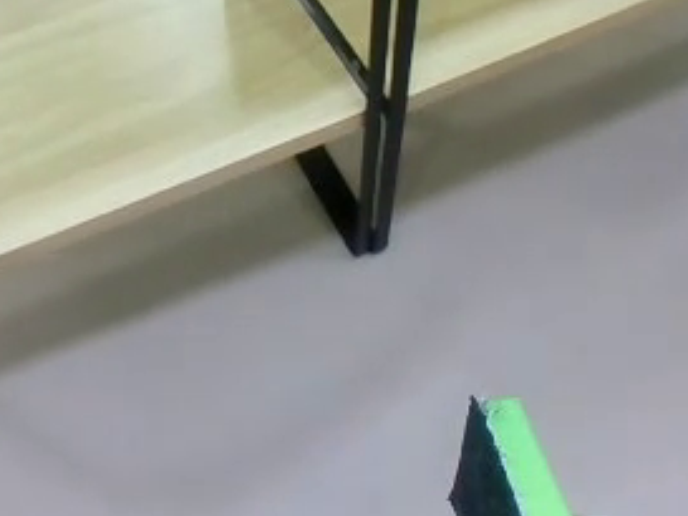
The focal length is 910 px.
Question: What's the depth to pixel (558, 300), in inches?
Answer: Around 23.8 in

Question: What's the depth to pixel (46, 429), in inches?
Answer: Around 21.6 in

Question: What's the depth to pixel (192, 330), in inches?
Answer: Around 23.0 in

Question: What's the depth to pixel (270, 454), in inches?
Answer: Around 21.7 in

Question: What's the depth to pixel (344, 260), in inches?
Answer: Around 24.1 in

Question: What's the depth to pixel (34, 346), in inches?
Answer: Around 22.6 in

